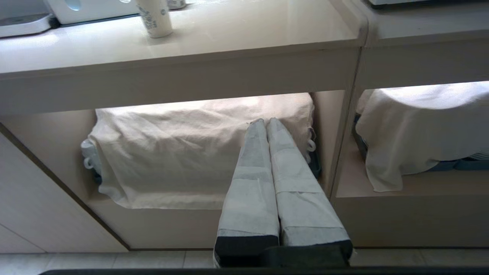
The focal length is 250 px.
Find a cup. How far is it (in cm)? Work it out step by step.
Position in the image: (154, 17)
Edges: (142, 19), (169, 15)
Span in the image = √((169 - 142)² + (19 - 15)²) = 27 px
Real span ≈ 5.6 cm
Depth = focal length · real span / span in the image = 250 · 5.6 / 27 = 51.9 cm
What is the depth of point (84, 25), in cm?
67.4
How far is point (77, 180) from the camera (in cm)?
81.6
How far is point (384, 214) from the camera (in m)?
0.821
